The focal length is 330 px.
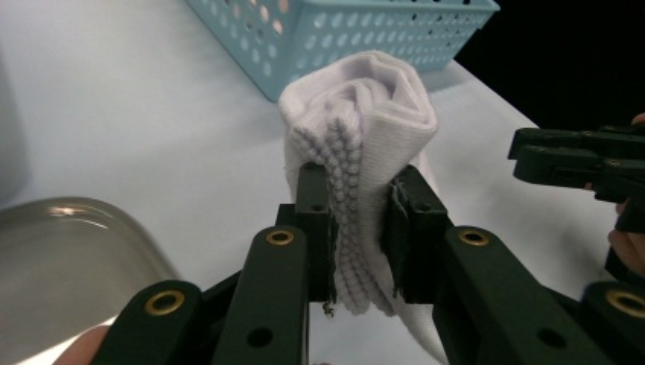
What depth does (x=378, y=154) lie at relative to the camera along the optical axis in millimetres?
94

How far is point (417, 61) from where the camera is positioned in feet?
1.114

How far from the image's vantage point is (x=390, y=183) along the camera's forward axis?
9.6 centimetres

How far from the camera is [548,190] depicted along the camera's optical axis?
32.2 centimetres

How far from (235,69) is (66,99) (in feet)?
0.368

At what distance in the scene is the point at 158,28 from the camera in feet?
0.824

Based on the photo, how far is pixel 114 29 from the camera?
23.2 cm

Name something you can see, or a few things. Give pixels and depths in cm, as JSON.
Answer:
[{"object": "rolled white sock", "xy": [358, 128], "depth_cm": 9.3}]

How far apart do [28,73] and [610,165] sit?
335mm

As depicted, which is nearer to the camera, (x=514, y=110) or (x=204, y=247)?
(x=204, y=247)

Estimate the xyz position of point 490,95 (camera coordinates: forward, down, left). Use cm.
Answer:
(41.6, -11.1, -21.3)

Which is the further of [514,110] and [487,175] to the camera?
[514,110]

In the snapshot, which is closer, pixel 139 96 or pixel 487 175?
pixel 139 96

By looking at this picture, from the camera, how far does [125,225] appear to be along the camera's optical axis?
0.151 meters

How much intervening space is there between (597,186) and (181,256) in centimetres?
23.8

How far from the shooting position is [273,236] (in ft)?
0.227

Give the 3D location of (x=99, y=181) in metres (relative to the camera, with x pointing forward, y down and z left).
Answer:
(0.161, 0.000, 0.109)

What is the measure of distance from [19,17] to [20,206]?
0.146m
